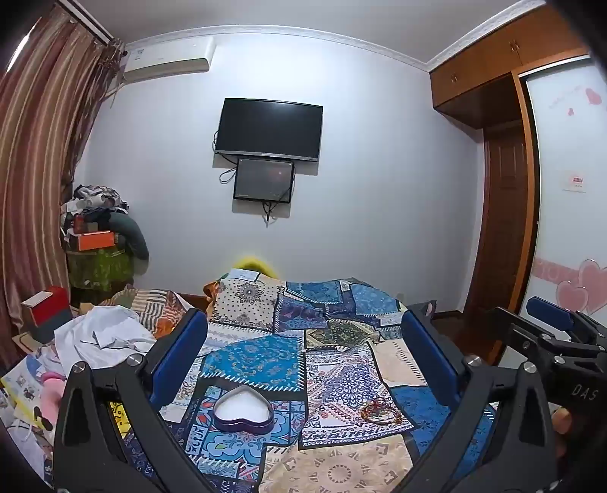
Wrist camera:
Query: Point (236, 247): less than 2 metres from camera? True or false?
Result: true
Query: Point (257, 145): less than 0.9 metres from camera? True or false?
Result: false
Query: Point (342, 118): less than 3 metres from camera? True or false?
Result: true
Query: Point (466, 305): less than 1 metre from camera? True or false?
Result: false
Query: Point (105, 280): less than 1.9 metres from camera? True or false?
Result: true
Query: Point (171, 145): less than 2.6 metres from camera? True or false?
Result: true
